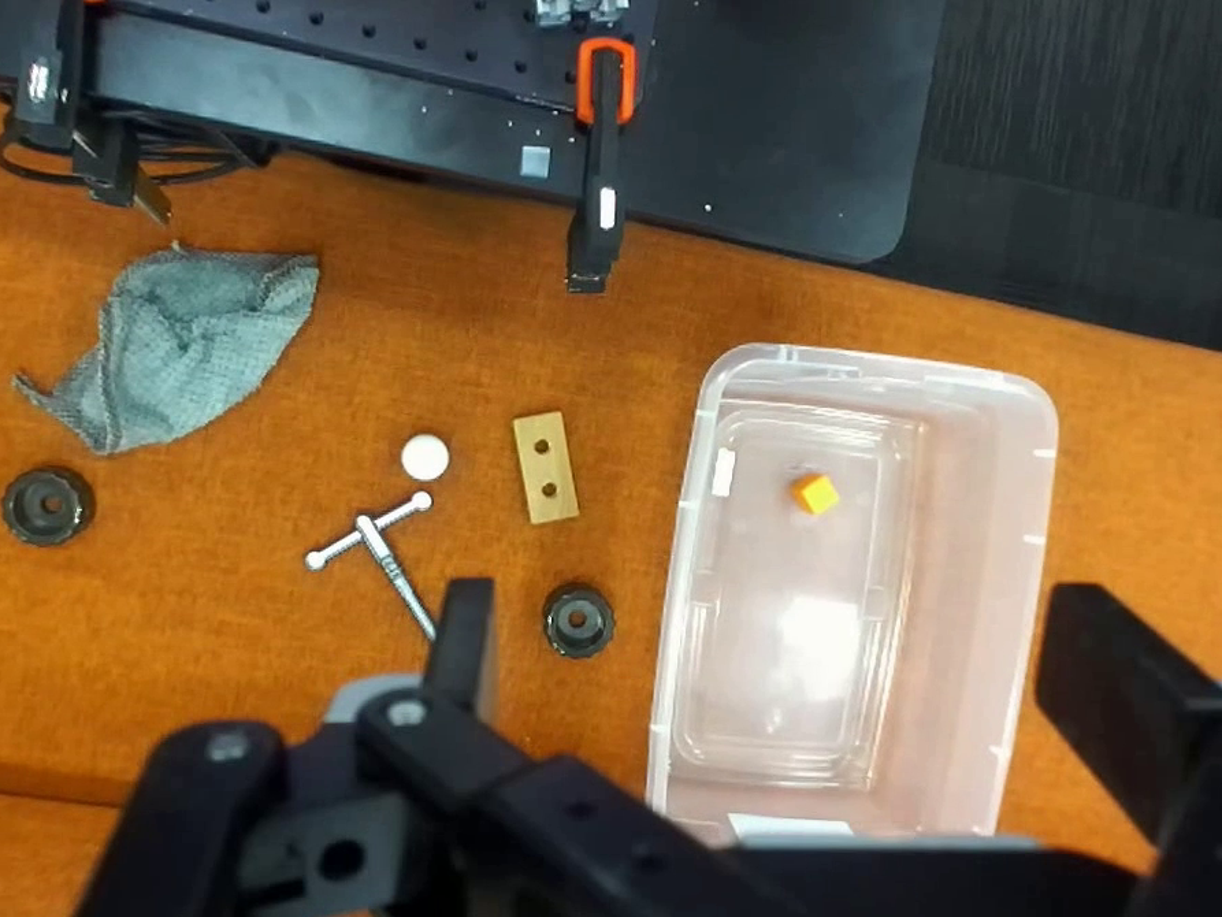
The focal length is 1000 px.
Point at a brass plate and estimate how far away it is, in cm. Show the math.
Location: (546, 470)
Edge pixels: (536, 415), (554, 522)
Size in pixels = sqrt((554 - 536)^2 + (522 - 415)^2) = 109 px
Actual size: about 8.8 cm
Depth = focal length * actual size / size in pixels = 1000 * 8.8 / 109 = 80.7 cm
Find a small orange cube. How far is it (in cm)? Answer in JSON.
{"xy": [813, 494], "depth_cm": 82.3}
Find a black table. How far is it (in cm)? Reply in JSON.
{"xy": [479, 129], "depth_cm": 50.4}
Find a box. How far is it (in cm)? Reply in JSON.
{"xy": [806, 622], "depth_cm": 87.0}
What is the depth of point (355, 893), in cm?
11.5
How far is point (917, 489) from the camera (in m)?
0.860
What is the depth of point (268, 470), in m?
0.801
